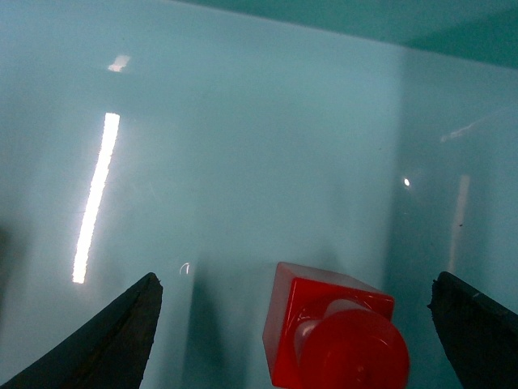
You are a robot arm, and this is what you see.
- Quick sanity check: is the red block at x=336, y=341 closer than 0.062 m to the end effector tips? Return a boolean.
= true
